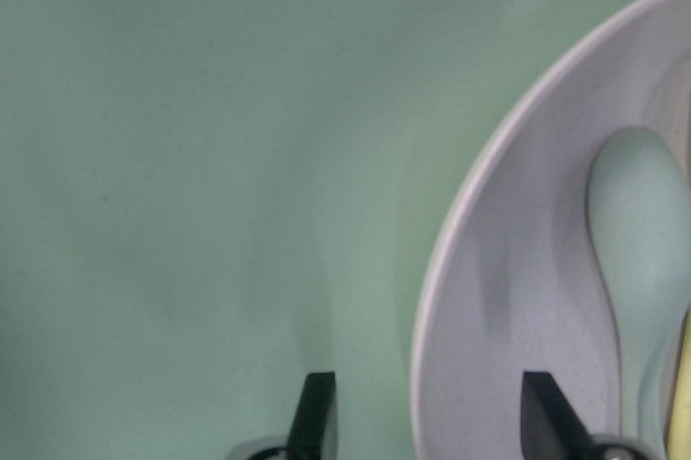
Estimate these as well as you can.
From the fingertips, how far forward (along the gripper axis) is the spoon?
0.9 inches
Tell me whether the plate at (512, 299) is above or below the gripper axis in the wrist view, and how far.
0.9 inches up
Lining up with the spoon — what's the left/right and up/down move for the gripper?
2.3 inches to the right / 1.9 inches up
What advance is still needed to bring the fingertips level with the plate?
1.0 inches
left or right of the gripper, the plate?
right
